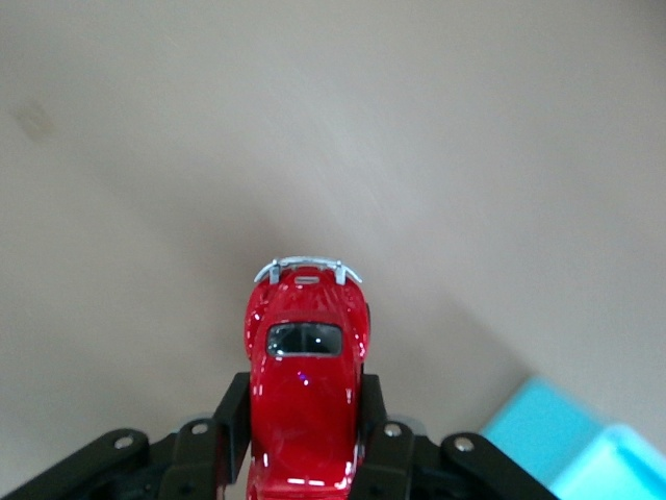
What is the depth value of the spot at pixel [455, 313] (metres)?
Roughly 0.346 metres from the viewpoint.
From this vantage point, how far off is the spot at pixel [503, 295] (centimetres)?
Somewhere near 34.6 centimetres.
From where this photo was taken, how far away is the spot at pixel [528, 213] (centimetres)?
Roughly 33.7 centimetres.
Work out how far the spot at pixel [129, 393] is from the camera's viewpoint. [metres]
Around 0.340 metres.
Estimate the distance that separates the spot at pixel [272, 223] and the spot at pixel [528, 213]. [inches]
Straight line: 8.4 inches.
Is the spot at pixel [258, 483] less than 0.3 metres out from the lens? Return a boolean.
True
